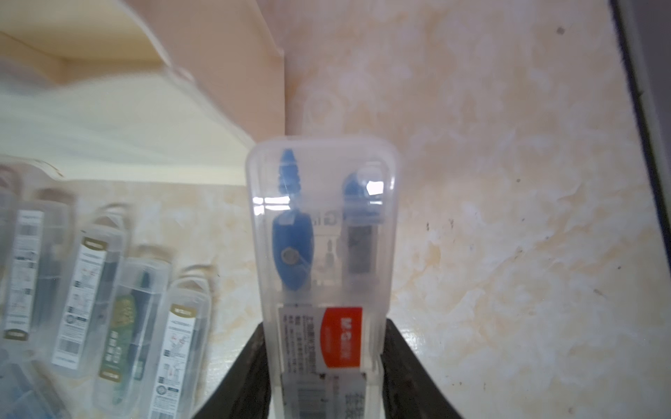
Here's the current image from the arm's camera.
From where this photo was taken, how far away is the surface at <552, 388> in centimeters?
21cm.
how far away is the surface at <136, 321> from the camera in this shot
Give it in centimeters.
21cm.
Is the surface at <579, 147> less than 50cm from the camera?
Yes.
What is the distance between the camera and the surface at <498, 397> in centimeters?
21cm.
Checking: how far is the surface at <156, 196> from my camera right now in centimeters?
24cm.
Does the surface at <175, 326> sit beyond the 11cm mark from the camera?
Yes.
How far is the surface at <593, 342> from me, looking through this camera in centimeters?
21cm.
